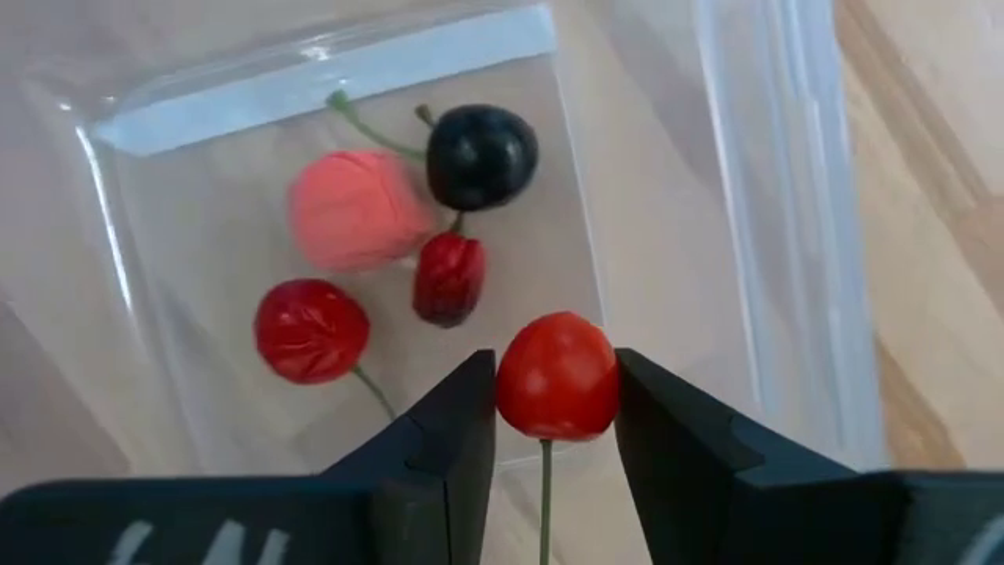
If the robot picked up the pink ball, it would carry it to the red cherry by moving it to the right in the frame.
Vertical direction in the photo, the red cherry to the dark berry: up.
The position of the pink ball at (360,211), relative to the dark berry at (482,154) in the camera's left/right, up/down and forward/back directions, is 2.5 centimeters left, 1.3 centimeters down and 0.4 centimeters back.
